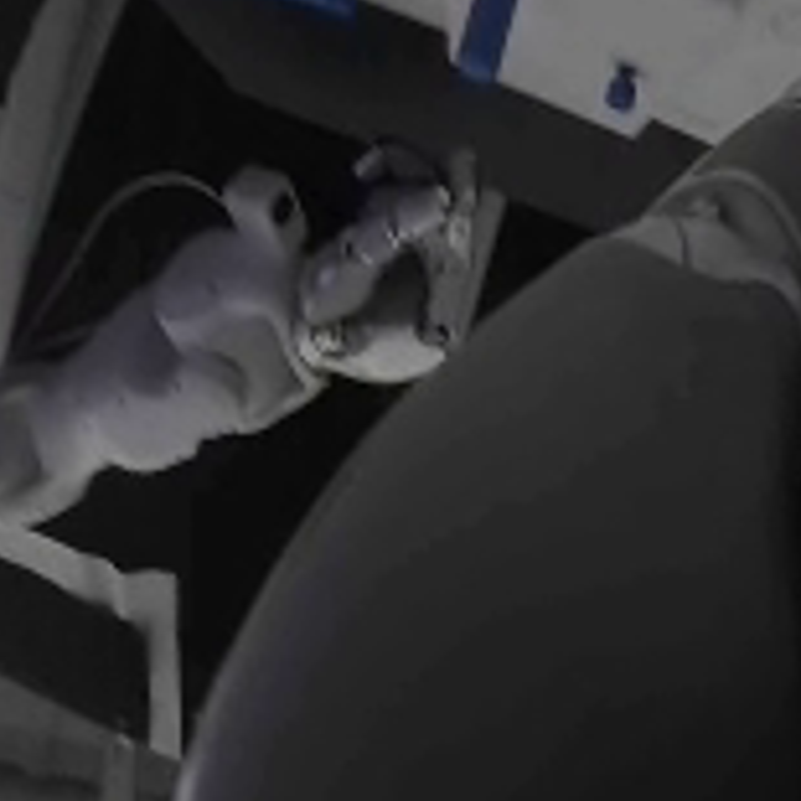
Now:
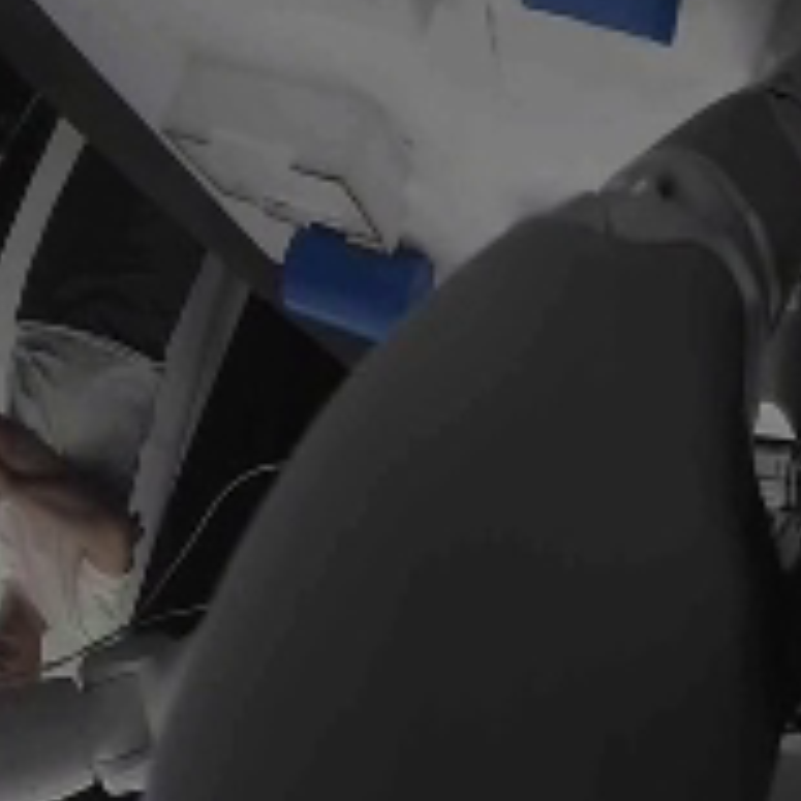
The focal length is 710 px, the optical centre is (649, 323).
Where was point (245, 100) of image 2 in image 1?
out of view
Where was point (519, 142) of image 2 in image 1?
out of view
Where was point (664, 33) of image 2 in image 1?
out of view
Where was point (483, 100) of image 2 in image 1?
out of view
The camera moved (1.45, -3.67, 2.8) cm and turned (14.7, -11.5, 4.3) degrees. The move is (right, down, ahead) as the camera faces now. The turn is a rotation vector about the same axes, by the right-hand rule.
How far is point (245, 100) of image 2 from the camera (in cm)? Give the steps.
In image 1: out of view, so can't triangulate
Estimated depth ~ 18.5 cm
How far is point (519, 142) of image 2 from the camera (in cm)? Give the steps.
In image 1: out of view, so can't triangulate
Estimated depth ~ 18.3 cm
